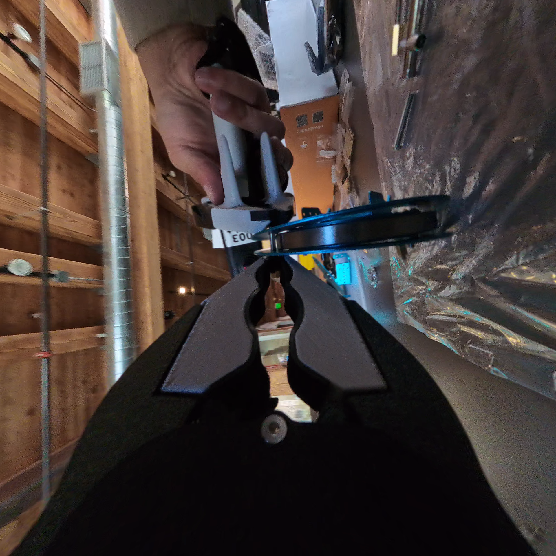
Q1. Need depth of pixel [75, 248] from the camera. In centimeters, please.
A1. 271.9

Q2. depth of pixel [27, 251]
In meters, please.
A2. 2.231

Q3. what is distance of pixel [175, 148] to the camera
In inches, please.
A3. 7.7

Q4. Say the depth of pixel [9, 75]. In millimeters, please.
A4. 2034

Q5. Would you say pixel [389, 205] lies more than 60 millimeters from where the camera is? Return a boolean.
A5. True

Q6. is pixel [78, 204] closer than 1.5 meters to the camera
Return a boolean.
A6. False

